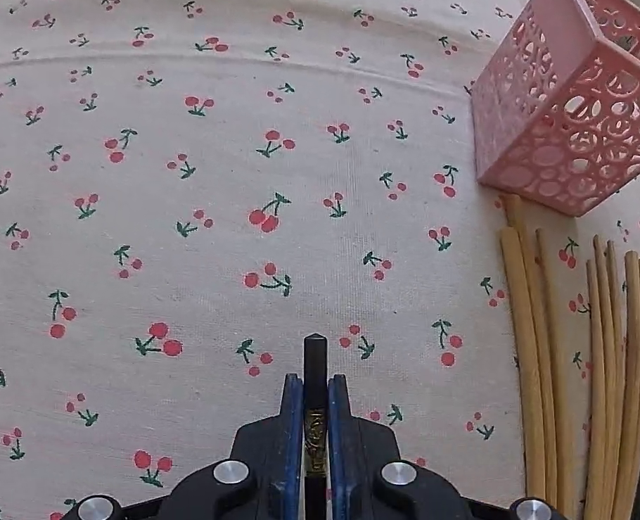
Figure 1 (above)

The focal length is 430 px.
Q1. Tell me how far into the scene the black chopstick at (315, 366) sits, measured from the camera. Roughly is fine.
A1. 123 millimeters

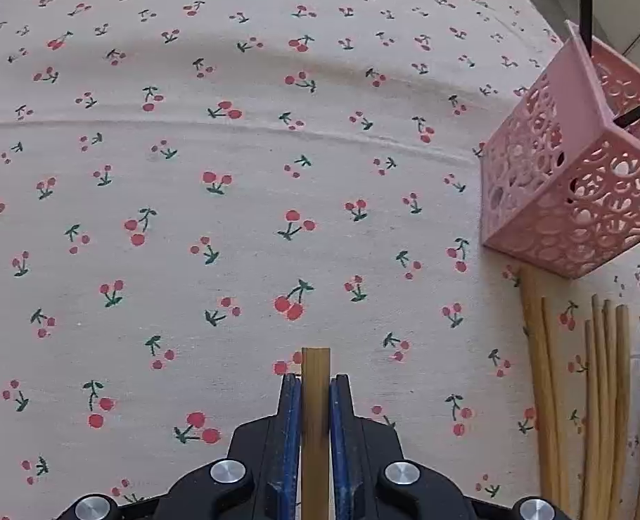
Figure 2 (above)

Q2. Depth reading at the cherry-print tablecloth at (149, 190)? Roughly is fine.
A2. 189 millimeters

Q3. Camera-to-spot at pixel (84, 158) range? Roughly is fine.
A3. 188 millimeters

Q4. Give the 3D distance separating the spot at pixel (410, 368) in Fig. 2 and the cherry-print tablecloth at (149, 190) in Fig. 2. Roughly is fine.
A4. 142 millimeters

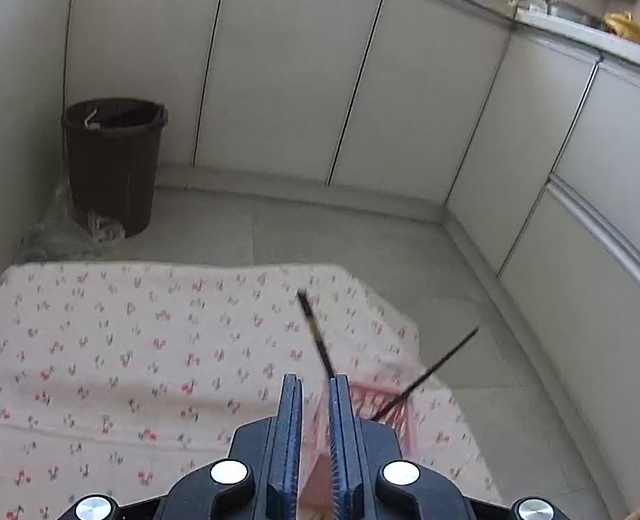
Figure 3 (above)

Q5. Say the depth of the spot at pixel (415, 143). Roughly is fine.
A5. 1262 millimeters

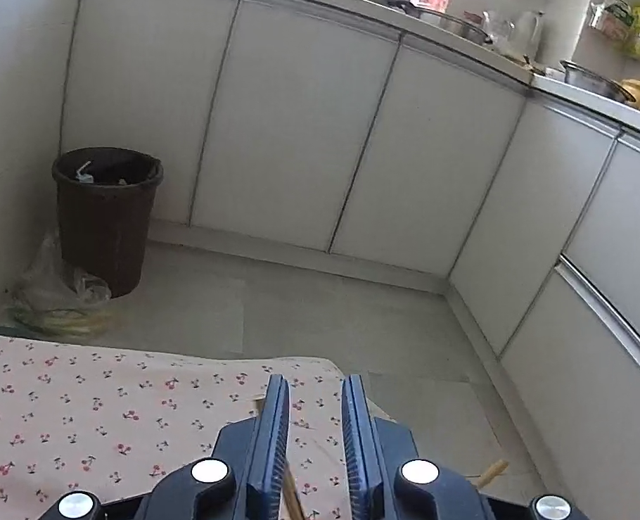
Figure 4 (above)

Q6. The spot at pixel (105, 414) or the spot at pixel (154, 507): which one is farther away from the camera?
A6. the spot at pixel (105, 414)

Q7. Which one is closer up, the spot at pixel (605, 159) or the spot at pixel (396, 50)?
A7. the spot at pixel (605, 159)

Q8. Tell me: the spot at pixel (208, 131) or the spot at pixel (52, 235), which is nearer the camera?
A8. the spot at pixel (52, 235)

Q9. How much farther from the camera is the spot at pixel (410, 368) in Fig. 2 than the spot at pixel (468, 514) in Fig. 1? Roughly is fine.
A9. 122 millimeters

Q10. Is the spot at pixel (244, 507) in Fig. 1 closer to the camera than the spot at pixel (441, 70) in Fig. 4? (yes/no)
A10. yes

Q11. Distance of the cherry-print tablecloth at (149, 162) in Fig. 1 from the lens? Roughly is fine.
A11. 174 millimeters

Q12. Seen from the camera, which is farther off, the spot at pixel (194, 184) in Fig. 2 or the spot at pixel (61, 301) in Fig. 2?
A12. the spot at pixel (194, 184) in Fig. 2

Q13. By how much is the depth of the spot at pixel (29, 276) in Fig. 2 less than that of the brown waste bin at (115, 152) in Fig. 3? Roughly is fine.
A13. 679 millimeters

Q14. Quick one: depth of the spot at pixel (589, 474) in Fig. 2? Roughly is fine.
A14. 172 millimeters

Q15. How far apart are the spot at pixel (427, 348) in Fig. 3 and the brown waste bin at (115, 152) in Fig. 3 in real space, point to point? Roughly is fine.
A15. 815 millimeters

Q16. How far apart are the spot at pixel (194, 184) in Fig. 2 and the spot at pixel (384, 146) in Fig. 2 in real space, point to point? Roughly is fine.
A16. 102 millimeters

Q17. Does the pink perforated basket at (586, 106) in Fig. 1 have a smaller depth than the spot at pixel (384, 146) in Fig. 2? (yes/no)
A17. yes

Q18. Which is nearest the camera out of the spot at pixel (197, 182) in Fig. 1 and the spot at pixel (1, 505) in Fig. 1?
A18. the spot at pixel (1, 505) in Fig. 1

